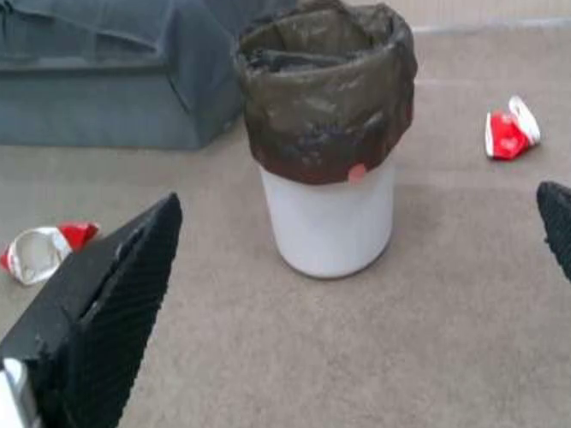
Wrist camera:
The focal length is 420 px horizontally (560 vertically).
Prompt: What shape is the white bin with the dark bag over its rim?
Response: Round, tapering toward the bottom

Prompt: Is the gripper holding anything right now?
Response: No, nothing between its fingers

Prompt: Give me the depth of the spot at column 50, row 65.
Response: About 1.141 meters.

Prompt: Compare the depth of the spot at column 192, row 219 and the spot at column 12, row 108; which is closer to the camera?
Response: The spot at column 192, row 219.

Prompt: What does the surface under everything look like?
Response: It is a plain, flat, greyish-brown surface.

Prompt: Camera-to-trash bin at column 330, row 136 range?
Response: About 0.530 meters.

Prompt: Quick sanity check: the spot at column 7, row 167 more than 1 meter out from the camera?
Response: Yes.

